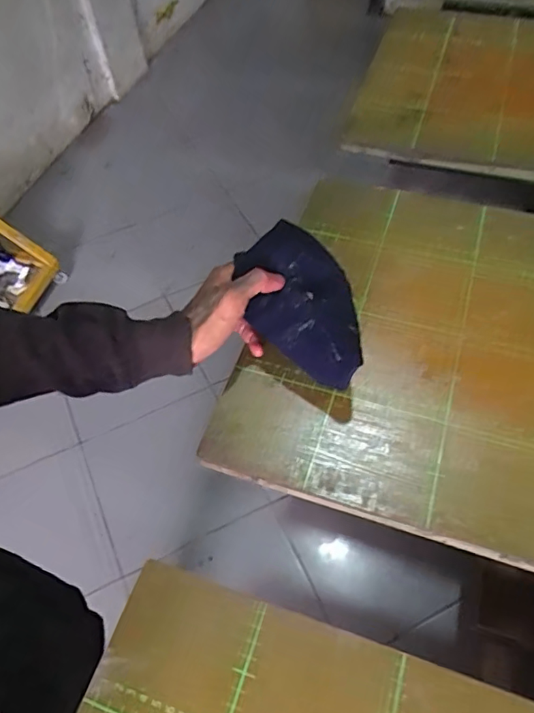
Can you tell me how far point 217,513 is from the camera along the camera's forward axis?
55.57 inches

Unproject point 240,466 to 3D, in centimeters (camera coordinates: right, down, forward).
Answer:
(-2.3, 9.6, 46.1)

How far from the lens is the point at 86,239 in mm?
2023

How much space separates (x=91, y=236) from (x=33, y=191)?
0.294 metres

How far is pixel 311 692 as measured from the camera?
36.2cm

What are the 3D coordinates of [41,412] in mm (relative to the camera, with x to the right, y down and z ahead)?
(-609, 152, 1432)

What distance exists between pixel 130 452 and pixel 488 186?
1097mm

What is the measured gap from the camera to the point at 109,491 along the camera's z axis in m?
1.398

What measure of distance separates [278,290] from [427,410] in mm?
172

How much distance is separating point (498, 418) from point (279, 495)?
0.967 meters

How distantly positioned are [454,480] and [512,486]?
4.6cm

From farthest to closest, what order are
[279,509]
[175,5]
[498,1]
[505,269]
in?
[175,5], [279,509], [498,1], [505,269]

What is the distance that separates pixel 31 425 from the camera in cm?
141.8

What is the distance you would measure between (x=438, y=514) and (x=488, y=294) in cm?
25.2

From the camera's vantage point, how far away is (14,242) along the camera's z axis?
5.323 ft

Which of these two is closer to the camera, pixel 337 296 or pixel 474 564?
pixel 337 296

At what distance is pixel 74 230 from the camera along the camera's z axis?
2093 mm

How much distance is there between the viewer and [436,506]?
1.415ft

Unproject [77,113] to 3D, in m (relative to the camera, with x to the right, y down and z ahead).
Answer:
(-0.747, -0.957, 2.093)

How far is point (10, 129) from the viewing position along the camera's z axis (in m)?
1.937

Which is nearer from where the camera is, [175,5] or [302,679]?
[302,679]

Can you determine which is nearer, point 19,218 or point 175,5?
point 19,218

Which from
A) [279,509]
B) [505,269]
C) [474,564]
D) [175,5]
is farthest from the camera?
[175,5]
